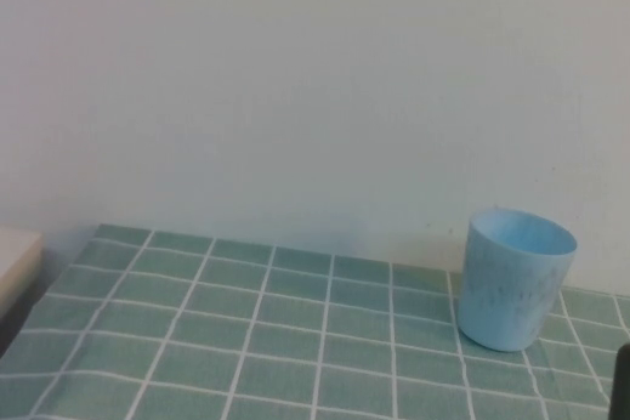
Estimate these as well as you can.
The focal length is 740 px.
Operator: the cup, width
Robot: ~6.7 cm
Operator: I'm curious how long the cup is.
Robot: ~10.9 cm
